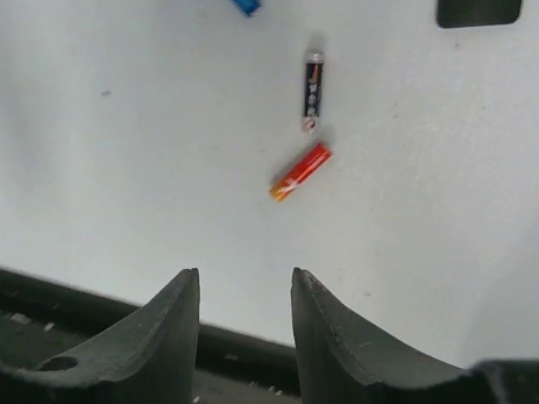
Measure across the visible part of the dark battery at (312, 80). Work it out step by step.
True span ≈ 4.4 cm
Endpoints: (311, 133), (314, 51)
Span in pixels = √((314 − 311)² + (133 − 51)²) = 82 px
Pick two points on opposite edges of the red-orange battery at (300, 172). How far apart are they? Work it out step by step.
True span ≈ 4.3 cm
Endpoints: (274, 198), (326, 147)
Span in pixels = √((326 − 274)² + (198 − 147)²) = 73 px
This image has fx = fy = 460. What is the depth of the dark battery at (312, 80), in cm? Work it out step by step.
Depth = focal length × true span / span in pixels = 460 × 4.4 / 82 = 24.7 cm
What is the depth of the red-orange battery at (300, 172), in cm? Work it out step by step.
Depth = focal length × true span / span in pixels = 460 × 4.3 / 73 = 27.1 cm
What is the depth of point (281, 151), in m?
0.268
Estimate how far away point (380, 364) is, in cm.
7.4
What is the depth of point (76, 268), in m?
0.334
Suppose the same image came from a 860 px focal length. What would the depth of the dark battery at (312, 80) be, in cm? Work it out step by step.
Depth = focal length × true span / span in pixels = 860 × 4.4 / 82 = 46.1 cm
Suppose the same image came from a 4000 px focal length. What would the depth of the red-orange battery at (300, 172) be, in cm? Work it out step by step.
Depth = focal length × true span / span in pixels = 4000 × 4.3 / 73 = 235.6 cm
